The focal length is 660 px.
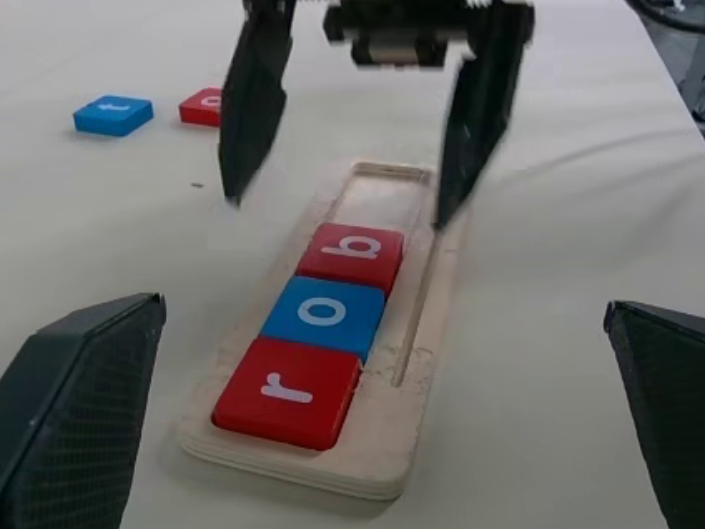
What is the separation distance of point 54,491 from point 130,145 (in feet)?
0.93

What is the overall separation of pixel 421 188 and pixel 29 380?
0.720 feet

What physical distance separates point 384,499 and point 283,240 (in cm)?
11.9

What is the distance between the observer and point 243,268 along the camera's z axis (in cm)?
23.2

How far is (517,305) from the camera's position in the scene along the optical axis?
8.46 inches

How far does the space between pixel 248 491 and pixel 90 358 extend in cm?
9.2

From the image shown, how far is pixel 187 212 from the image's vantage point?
261 mm

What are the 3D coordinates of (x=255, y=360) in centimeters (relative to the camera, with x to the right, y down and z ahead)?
(-2.6, 2.6, 17.6)

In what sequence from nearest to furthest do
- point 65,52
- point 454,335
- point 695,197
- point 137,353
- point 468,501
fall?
point 137,353 < point 468,501 < point 454,335 < point 695,197 < point 65,52

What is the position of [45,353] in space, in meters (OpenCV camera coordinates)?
(-0.034, 0.010, 0.072)

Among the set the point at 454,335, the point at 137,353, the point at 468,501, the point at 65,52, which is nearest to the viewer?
the point at 137,353

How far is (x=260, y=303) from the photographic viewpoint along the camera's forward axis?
205 mm

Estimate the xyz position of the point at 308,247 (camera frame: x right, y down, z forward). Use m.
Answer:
(-0.015, -0.006, 0.225)

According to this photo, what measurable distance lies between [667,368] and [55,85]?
0.40 m

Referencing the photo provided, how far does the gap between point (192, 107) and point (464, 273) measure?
18.9 cm

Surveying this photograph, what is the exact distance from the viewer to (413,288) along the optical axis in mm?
212

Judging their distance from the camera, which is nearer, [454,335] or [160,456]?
[160,456]

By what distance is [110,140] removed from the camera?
32.9cm

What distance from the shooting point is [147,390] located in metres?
0.10

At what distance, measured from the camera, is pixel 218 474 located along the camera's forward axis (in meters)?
0.16

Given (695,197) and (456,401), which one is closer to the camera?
(456,401)

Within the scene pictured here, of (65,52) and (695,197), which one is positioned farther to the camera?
(65,52)

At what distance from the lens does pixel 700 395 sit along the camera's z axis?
0.256ft
